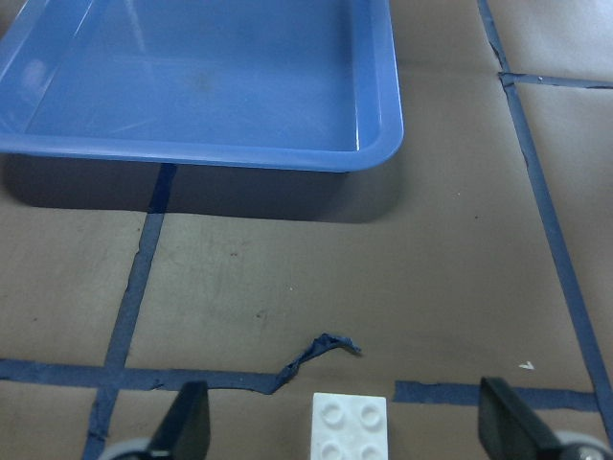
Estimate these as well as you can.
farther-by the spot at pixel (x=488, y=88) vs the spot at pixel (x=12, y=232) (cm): 8.8
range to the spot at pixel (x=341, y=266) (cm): 24.9
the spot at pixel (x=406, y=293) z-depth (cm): 24.2
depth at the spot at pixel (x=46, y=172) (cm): 27.3
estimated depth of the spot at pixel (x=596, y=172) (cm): 29.7
